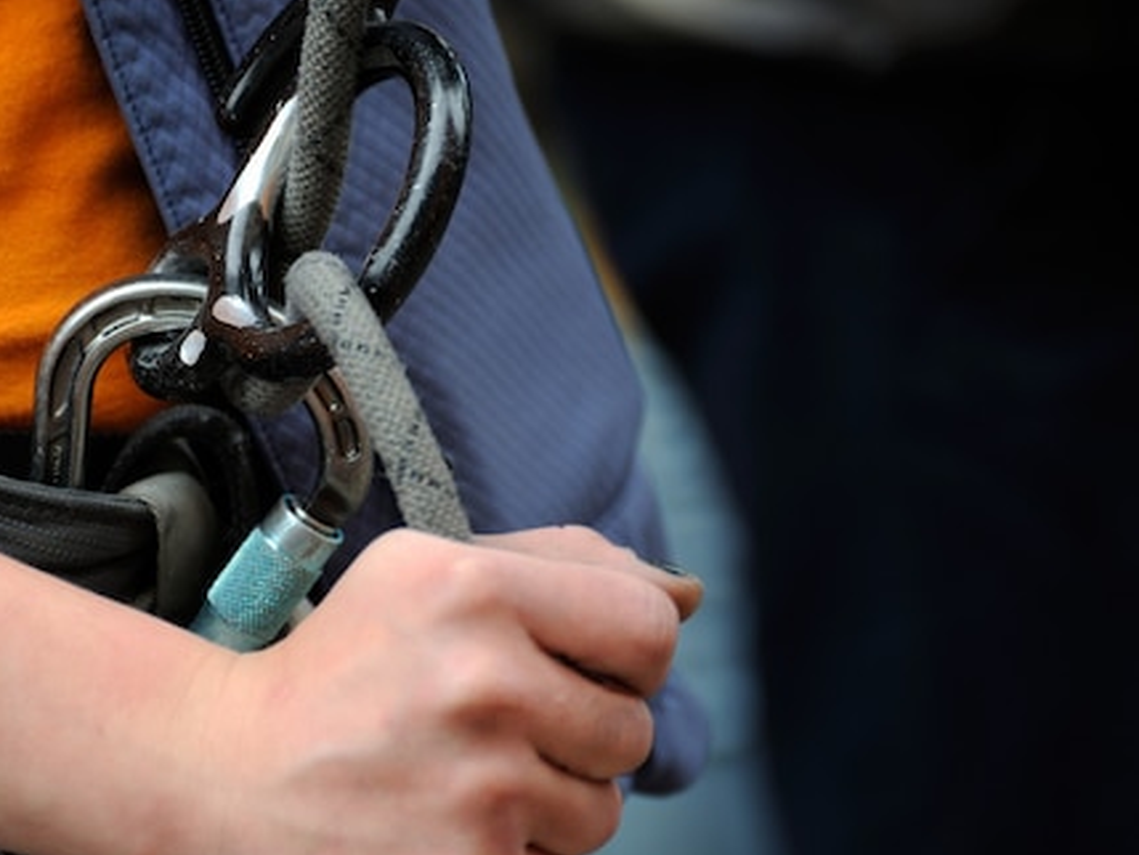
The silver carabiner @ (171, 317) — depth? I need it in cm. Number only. 70.9
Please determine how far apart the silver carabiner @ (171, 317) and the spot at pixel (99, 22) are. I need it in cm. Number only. 7.0
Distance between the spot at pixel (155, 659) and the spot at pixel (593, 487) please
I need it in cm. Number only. 20.6
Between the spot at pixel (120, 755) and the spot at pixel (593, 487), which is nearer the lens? spot at pixel (120, 755)
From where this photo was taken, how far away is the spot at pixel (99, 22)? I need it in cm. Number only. 72.9
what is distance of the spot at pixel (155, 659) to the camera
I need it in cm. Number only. 67.8
